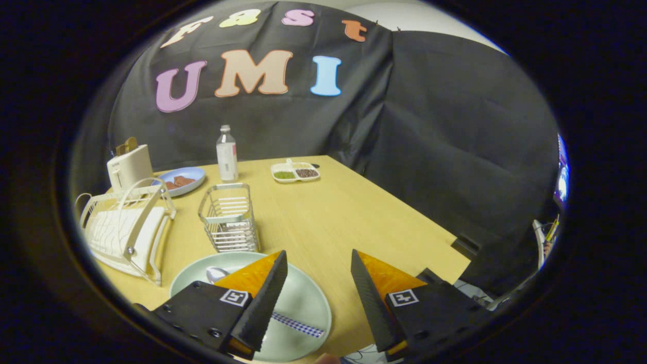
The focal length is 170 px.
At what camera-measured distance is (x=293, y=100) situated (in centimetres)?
78.2

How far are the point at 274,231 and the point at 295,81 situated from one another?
2.752 ft

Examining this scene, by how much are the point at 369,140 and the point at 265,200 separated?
0.868 metres

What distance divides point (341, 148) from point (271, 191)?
67.5 centimetres

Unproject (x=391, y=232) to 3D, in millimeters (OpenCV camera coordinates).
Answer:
(140, 118, 311)

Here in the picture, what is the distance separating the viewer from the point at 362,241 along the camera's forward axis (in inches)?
11.31

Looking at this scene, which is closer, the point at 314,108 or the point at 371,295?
the point at 371,295

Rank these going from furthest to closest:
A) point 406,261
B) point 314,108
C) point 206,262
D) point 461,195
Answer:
point 314,108 → point 461,195 → point 406,261 → point 206,262

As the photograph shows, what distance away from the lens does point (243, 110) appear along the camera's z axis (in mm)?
706

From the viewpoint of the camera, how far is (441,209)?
0.747 metres

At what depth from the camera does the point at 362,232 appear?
31.4 cm

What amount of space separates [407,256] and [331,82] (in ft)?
3.187

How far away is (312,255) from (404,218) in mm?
244

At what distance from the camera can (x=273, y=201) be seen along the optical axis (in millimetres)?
408

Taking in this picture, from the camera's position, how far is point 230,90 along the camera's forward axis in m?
0.618

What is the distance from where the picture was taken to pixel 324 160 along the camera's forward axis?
846 millimetres

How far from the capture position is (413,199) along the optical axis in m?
0.902

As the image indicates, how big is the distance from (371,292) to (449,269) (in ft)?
0.817

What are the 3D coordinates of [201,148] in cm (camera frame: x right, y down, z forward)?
(-63.9, -21.0, 69.7)

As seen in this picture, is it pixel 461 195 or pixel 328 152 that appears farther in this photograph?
pixel 328 152

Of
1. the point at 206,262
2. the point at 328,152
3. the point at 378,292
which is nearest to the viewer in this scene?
the point at 378,292

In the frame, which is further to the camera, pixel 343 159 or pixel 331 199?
pixel 343 159

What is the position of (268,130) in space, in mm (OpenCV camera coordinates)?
(-284, -310, 808)
